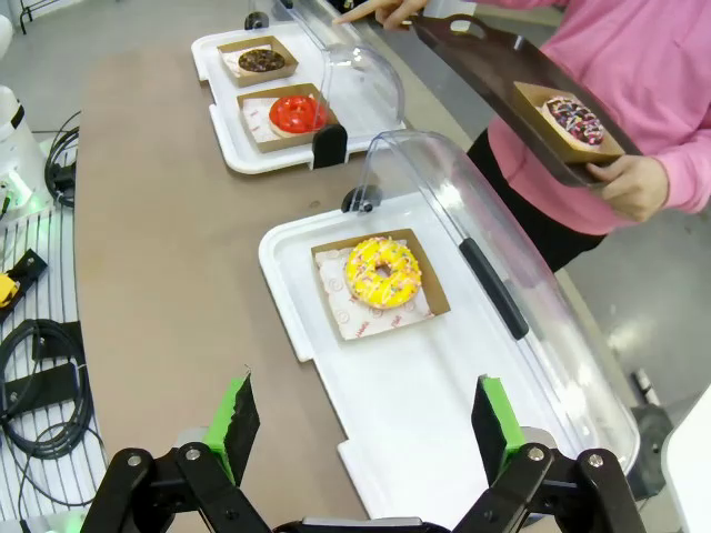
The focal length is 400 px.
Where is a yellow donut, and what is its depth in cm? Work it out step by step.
Position in the image: (379, 252)
Endpoints: (346, 273), (420, 273)
Size in the image = 420 − 346 = 74 px
Physical size ≈ 9.3 cm
Distance = focal length × physical size / size in the image = 400 × 9.3 / 74 = 50.3 cm
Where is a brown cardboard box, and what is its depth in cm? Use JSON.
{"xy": [302, 89], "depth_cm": 66.6}
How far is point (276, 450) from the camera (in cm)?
40.2
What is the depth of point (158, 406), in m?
0.40
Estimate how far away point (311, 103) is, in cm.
63.3
